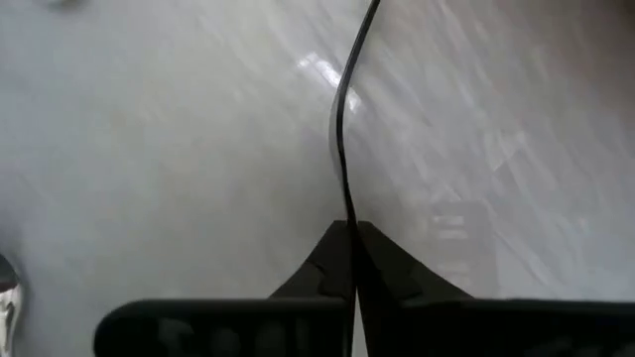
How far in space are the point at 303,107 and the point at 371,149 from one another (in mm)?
26

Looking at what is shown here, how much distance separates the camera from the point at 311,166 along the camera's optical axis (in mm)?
107

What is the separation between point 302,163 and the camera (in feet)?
0.35

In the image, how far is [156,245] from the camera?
108 mm

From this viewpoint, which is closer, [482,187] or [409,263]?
[409,263]

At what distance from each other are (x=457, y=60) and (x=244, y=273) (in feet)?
0.33

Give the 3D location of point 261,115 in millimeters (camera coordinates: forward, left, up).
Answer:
(107, 20, 22)

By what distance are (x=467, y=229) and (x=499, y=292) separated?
0.02 meters

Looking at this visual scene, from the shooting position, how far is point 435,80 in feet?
0.34

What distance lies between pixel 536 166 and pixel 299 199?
0.08 meters

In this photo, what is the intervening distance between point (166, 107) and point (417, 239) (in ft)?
0.31

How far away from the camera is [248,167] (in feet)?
0.35

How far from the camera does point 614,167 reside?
0.10 meters

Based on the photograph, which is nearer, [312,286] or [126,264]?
[312,286]

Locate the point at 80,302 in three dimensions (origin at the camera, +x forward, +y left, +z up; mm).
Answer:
(109, 83, -42)

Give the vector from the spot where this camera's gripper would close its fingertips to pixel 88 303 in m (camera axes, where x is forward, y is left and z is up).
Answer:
(0.000, 0.091, -0.024)

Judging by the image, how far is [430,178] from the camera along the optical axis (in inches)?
4.17

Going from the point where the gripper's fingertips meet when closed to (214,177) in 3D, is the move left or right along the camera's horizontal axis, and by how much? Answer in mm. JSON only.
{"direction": "left", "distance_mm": 46}

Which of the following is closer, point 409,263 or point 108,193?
point 409,263

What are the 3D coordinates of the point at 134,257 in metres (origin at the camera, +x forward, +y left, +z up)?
(0.109, 0.064, -0.026)

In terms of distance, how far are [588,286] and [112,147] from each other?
0.546 ft

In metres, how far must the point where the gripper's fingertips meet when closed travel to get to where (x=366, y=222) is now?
0.009

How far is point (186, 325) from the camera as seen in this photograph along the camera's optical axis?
0.03 meters

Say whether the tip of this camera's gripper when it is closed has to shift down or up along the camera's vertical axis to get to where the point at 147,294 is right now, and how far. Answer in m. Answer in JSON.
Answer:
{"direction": "down", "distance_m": 0.020}

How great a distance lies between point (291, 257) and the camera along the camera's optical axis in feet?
0.35
